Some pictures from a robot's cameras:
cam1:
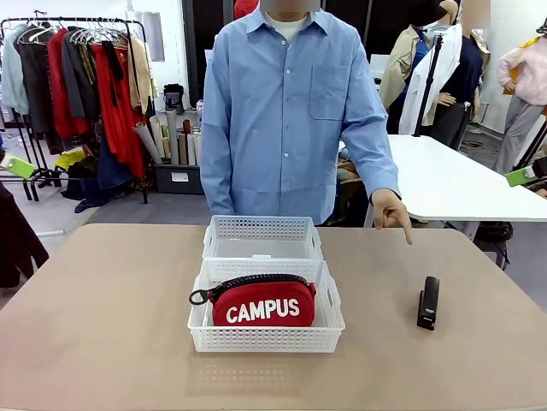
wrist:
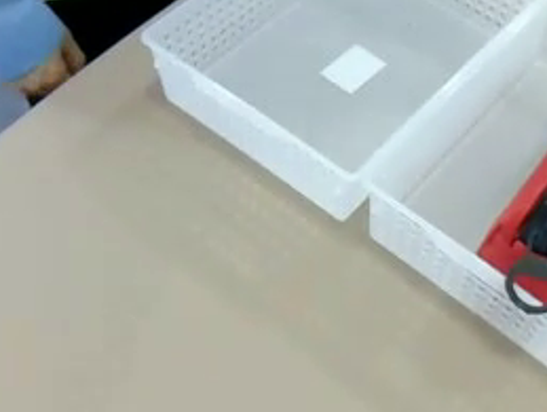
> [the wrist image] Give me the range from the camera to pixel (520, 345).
Roughly 530 millimetres.
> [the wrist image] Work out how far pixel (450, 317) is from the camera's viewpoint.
Roughly 545 millimetres.
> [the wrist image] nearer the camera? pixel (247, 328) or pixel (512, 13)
Pixel (247, 328).
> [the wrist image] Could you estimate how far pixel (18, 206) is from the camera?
Roughly 595 millimetres.
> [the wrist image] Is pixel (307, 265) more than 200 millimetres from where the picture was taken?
Yep.
